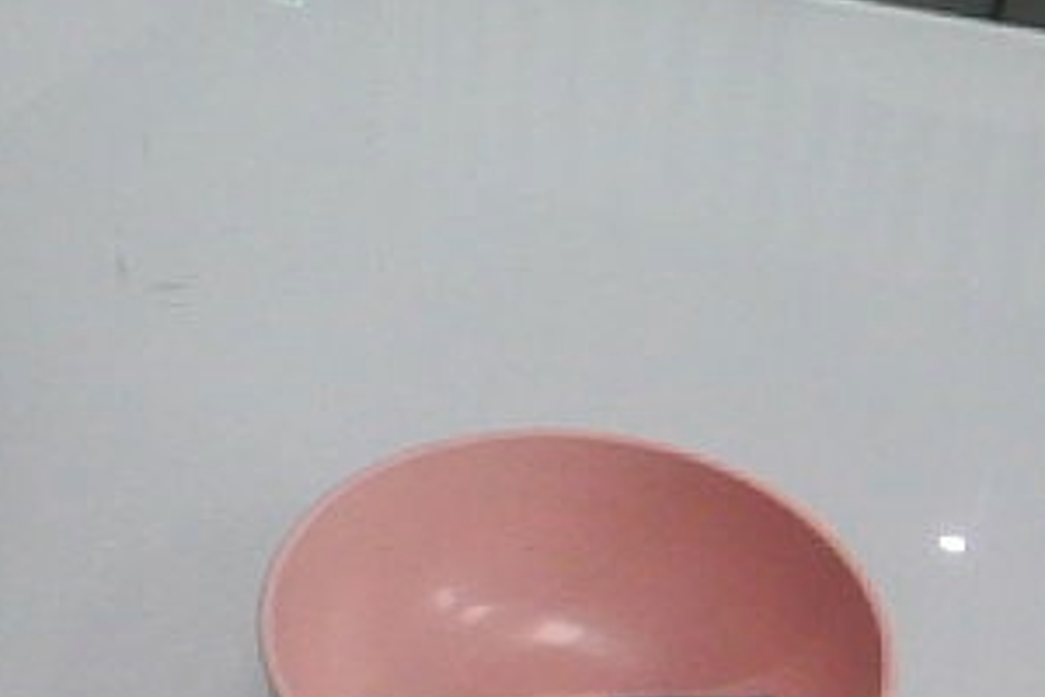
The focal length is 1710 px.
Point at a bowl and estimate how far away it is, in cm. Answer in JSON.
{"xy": [545, 576], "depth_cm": 42.6}
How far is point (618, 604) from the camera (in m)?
0.425
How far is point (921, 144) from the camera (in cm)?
72.0
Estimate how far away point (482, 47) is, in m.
0.776
